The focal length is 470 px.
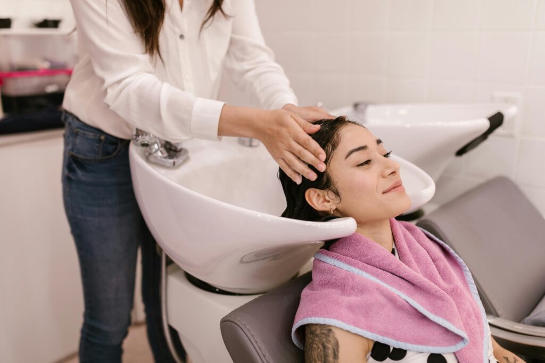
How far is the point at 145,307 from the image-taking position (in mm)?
1616

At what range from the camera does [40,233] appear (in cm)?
189

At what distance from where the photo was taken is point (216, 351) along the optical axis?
45.4 inches

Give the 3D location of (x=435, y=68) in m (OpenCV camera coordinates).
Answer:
(0.59, -0.41, 1.72)

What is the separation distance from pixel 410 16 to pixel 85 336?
59.9 inches

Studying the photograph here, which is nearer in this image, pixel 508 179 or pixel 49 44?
pixel 508 179

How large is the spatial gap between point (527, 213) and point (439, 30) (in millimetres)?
692

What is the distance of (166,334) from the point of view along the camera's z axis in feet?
4.39

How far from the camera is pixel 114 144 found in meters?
1.27

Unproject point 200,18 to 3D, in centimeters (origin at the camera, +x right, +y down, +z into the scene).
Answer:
(-19, -42, 123)

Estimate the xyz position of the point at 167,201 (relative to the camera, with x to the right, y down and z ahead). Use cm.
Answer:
(-21, 4, 97)

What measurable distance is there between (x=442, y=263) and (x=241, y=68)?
77 cm

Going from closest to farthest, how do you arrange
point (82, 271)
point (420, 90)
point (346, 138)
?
point (346, 138), point (82, 271), point (420, 90)

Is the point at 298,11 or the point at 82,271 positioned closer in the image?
the point at 82,271

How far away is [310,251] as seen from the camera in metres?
1.10

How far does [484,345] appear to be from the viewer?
37.3 inches

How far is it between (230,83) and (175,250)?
1.30 m

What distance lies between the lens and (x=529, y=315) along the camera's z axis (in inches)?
48.2

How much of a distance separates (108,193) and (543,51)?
139 centimetres

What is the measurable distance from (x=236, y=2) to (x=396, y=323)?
936 mm

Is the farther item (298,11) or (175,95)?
(298,11)

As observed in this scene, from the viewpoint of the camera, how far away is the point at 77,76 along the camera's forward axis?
49.1 inches

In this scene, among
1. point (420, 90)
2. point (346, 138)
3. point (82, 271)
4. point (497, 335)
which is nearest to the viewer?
point (346, 138)
